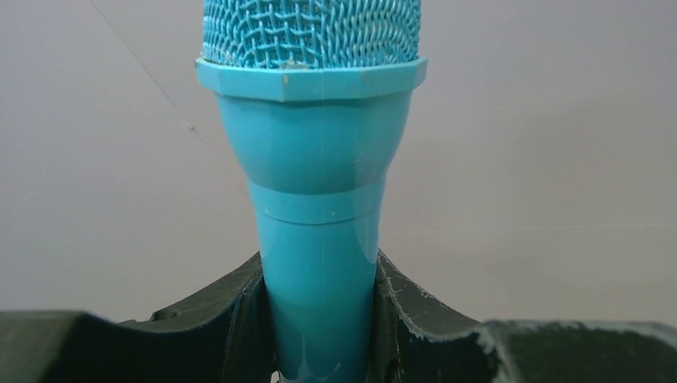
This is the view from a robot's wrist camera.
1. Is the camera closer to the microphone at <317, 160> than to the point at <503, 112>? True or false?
True
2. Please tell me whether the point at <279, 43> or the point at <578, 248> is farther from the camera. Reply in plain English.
The point at <578, 248> is more distant.
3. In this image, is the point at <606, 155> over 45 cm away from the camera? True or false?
False
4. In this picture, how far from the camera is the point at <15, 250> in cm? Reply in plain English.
The depth is 28.8 cm.
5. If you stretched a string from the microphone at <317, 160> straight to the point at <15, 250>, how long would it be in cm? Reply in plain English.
They're about 35.2 cm apart.
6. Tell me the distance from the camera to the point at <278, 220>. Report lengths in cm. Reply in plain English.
8.4 cm, roughly.
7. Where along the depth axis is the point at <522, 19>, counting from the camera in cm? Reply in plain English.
Close to 15.8 cm.
